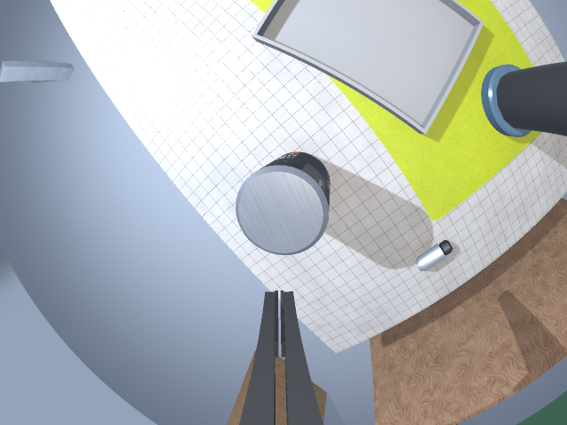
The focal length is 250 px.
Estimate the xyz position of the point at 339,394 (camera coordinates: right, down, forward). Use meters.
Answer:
(0.398, 1.287, 1.435)

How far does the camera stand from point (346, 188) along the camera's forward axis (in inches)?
11.18

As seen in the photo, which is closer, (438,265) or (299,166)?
(299,166)

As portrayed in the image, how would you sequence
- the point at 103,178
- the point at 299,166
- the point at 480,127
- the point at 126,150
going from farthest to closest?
the point at 103,178 > the point at 126,150 > the point at 480,127 > the point at 299,166

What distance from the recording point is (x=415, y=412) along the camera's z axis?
0.296 metres

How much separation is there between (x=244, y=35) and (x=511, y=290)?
2.012 ft

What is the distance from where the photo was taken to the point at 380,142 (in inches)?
10.21

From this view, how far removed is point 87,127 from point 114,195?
45.5 cm

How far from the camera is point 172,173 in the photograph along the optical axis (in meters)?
0.320

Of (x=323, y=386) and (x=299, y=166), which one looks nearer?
(x=299, y=166)

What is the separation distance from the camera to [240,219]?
19.8 centimetres

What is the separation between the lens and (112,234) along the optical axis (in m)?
1.321

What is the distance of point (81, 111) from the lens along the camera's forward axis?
3.561 ft

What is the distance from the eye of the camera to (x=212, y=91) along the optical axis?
274mm

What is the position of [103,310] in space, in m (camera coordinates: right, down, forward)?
(-1.543, 0.838, 1.665)

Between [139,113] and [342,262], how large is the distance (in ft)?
1.141

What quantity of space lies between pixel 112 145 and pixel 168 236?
59.4 centimetres
